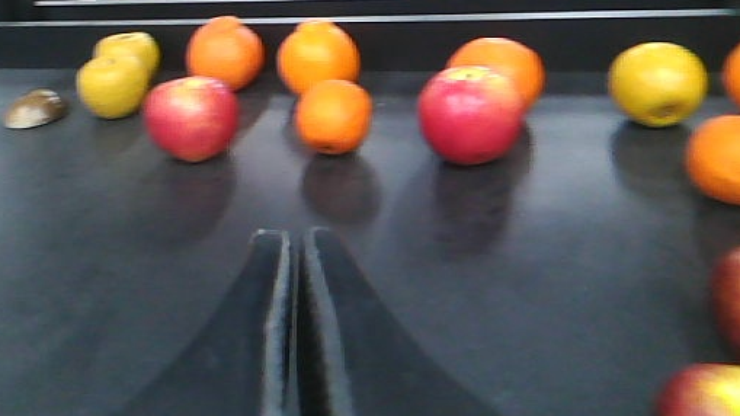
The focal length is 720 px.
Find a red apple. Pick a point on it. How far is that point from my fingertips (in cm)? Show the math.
Where the fingertips would meet: at (292, 284), depth ≈ 12.0 cm
Red apple: at (470, 105), depth ≈ 65.4 cm
Forward = object depth − fingertip depth = 65.4 − 12.0 = 53.4 cm
Right of the fingertips ≈ 16.2 cm
Down from the fingertips ≈ -2.9 cm
Total distance = √(forward² + right² + down²) = √(53.4² + 16.2² + (-2.9)²) = 55.9 cm
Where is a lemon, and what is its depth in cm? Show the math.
Pixel: (657, 79)
Opposite edges: (657, 42), (657, 127)
Size in the image = 127 − 42 = 85 px
Actual size ≈ 8.3 cm
Distance from the camera = focal length × actual size / size in the image = 720 × 8.3 / 85 = 70.3 cm
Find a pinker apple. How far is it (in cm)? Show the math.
Pixel: (734, 280)
Opposite edges: (734, 247), (734, 351)
Size in the image = 351 − 247 = 104 px
Actual size ≈ 5.9 cm
Distance from the camera = focal length × actual size / size in the image = 720 × 5.9 / 104 = 40.8 cm
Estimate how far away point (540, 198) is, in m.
0.630
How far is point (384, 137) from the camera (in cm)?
77.2
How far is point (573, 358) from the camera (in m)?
0.457
